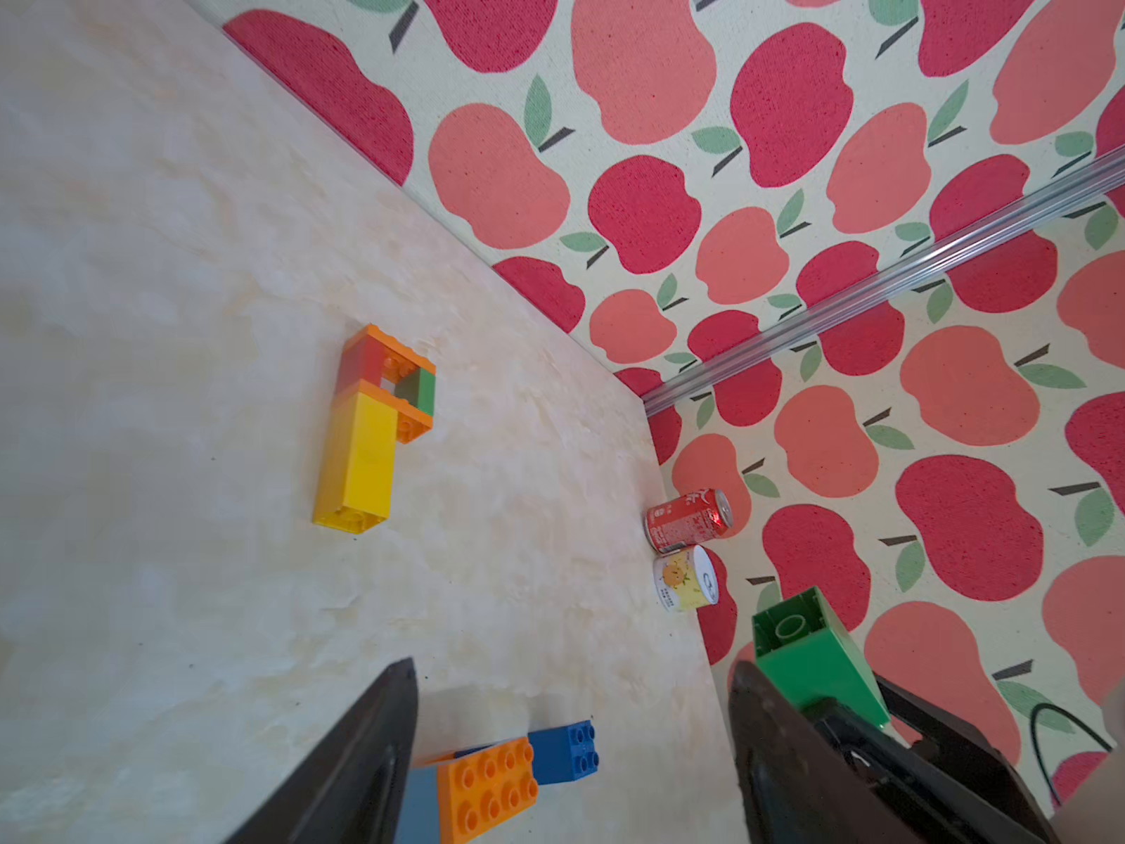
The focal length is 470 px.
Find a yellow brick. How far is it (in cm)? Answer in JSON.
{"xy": [356, 459], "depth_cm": 29.3}
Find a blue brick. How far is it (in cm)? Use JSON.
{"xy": [564, 752], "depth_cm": 34.0}
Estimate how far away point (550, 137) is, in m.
0.532
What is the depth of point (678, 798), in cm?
50.2
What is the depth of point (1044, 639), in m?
0.571
